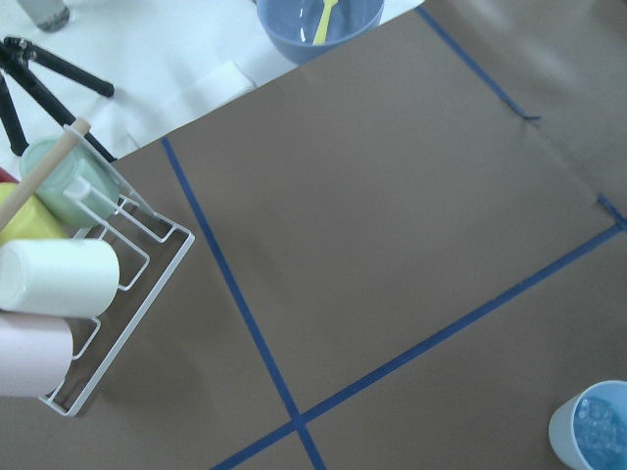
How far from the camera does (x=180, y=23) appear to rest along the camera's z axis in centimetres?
83.8

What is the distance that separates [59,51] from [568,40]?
0.853 m

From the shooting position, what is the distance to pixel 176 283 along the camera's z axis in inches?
20.48

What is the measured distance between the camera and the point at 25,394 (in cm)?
39.6

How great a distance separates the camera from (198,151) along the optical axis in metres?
0.591

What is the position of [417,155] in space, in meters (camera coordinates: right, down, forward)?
(0.126, -0.100, 0.554)

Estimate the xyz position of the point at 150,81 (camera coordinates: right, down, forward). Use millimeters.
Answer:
(-284, -271, 790)

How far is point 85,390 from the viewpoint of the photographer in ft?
1.558

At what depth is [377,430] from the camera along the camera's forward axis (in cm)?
43.7

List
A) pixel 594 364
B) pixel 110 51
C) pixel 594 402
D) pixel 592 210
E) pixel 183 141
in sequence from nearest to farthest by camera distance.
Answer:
pixel 594 402 < pixel 594 364 < pixel 592 210 < pixel 183 141 < pixel 110 51

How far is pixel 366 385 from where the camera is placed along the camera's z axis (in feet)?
1.489

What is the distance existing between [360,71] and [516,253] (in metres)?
0.313

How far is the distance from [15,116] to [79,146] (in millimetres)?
363

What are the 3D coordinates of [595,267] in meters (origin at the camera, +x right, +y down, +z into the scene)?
(0.294, 0.032, 0.475)

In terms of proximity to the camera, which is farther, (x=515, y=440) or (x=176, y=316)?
(x=176, y=316)

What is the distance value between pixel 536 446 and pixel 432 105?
400mm

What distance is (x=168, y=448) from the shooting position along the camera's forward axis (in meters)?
0.451

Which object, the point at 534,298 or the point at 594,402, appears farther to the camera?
the point at 534,298

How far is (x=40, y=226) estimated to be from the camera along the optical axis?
41.2cm

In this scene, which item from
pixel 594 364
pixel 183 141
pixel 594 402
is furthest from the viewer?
pixel 183 141

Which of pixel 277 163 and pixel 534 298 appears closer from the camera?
pixel 534 298

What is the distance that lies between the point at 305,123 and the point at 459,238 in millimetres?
244

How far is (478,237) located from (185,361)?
0.345m
